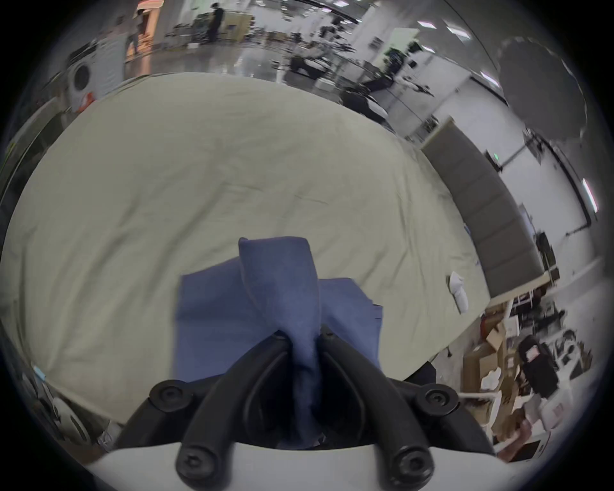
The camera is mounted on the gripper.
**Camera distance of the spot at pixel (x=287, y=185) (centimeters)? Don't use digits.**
thirty-five centimetres

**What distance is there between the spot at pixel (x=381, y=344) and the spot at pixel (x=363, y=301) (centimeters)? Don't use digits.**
nine centimetres

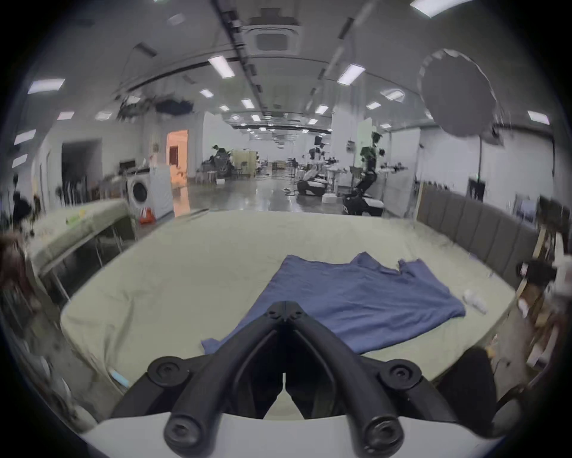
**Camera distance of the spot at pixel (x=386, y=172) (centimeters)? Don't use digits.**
two hundred thirty-eight centimetres

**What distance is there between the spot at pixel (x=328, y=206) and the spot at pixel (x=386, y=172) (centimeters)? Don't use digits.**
one hundred thirty-four centimetres

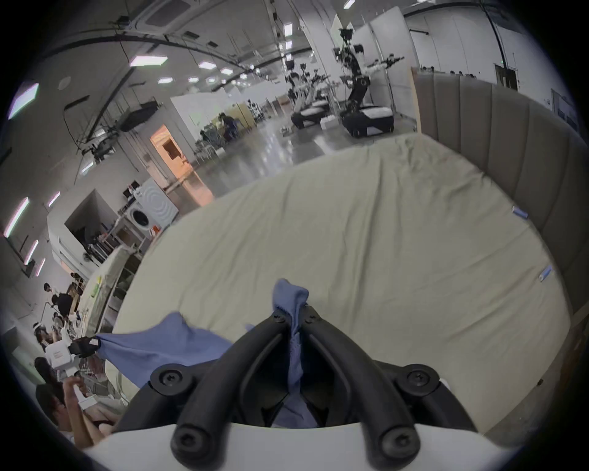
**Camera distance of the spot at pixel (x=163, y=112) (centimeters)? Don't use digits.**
four hundred forty-six centimetres

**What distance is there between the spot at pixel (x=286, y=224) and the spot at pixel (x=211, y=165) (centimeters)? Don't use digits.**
five hundred eleven centimetres

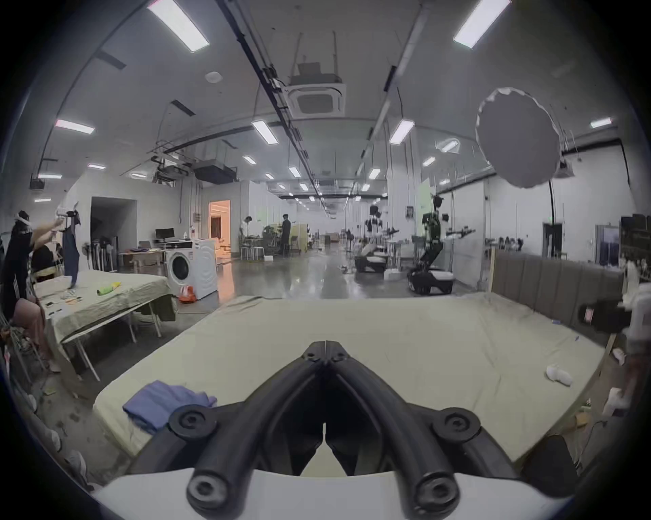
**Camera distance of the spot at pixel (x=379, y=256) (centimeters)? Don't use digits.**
four hundred fifty-eight centimetres

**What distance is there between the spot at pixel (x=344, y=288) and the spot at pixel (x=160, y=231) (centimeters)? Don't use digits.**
six hundred seventy-six centimetres

